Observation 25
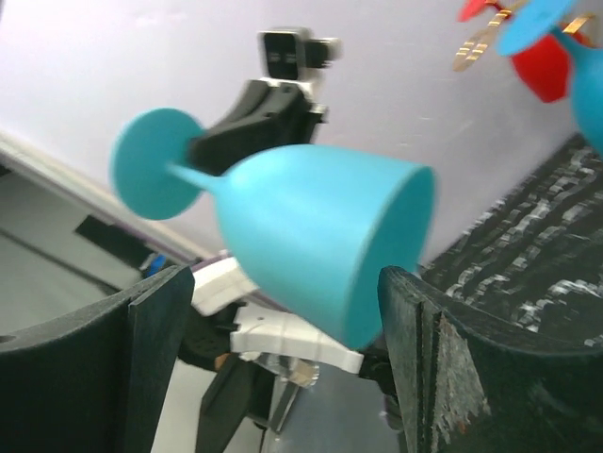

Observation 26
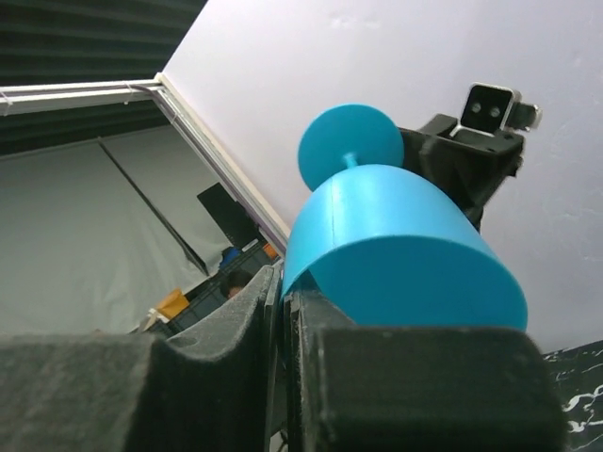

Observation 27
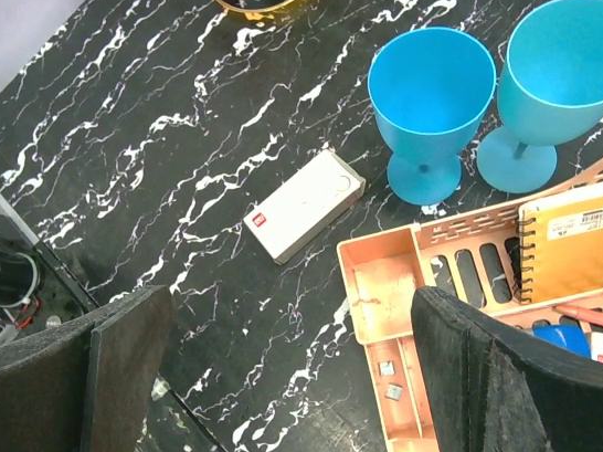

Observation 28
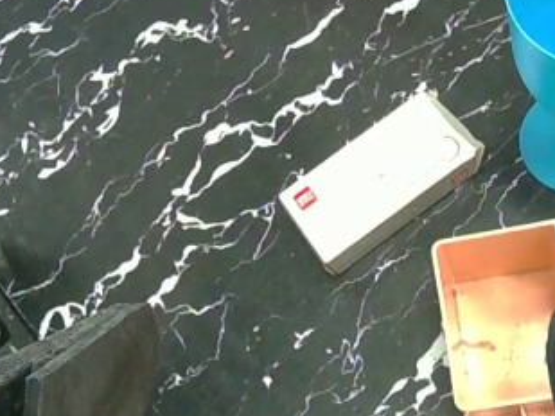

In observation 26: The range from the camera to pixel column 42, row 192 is 2629 mm.
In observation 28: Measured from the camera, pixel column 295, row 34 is 519 mm away.
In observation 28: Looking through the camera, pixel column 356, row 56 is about 498 mm away.
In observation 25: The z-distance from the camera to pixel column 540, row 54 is 464 mm.
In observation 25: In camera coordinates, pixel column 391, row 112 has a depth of 679 mm.
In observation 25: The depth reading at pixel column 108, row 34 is 655 mm.
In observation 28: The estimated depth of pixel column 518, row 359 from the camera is 392 mm.
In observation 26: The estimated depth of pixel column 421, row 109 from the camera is 649 mm.
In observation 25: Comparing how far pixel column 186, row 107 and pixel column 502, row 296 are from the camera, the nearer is pixel column 502, row 296.
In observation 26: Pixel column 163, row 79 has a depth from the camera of 835 mm.
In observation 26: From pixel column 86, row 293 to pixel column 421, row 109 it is 2607 mm.
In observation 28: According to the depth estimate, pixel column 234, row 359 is 453 mm from the camera.
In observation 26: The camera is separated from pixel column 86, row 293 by 2523 mm.
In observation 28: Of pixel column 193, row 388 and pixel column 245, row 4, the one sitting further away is pixel column 245, row 4.
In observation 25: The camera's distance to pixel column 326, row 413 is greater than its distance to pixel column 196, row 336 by 269 mm.
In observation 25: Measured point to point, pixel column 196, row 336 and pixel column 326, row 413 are 418 mm apart.
